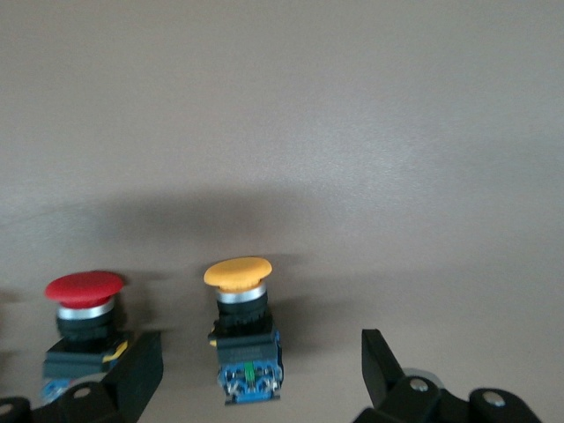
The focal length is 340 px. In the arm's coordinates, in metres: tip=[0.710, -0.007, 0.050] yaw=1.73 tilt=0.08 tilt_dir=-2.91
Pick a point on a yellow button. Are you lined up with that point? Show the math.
Yellow button: at (244, 330)
Spot straight below the gripper: (265, 311)
Error right in the picture: about -0.012 m
Error up in the picture: about -0.009 m
Picture right, in the arm's axes = (cos(yaw), sin(yaw)) = (cos(1.73), sin(1.73)) = (-0.159, 0.987)
Picture up, in the arm's axes = (-sin(yaw), cos(yaw)) = (-0.987, -0.159)
Move = error right * picture right + error up * picture up = -0.012 * (-0.159, 0.987) + (-0.009) * (-0.987, -0.159) = (0.011, -0.010) m
Goal = tip + move = (0.710, -0.007) + (0.011, -0.010) = (0.721, -0.017) m
Length of the move = sqrt(0.011^2 + (-0.010)^2) = 0.015 m
Lined up (within 0.02 m)? 0.015 < 0.02, so yes
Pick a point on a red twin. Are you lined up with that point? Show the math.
Red twin: at (82, 322)
Spot straight below the gripper: (265, 311)
Error right in the picture: about -0.104 m
Error up in the picture: about -0.003 m
Picture right, in the arm's axes = (cos(yaw), sin(yaw)) = (cos(1.73), sin(1.73)) = (-0.159, 0.987)
Picture up, in the arm's axes = (-sin(yaw), cos(yaw)) = (-0.987, -0.159)
Move = error right * picture right + error up * picture up = -0.104 * (-0.159, 0.987) + (-0.003) * (-0.987, -0.159) = (0.019, -0.102) m
Goal = tip + move = (0.710, -0.007) + (0.019, -0.102) = (0.729, -0.109) m
Length of the move = sqrt(0.019^2 + (-0.102)^2) = 0.104 m
Lined up (within 0.02 m)? 0.104 >= 0.02, so no
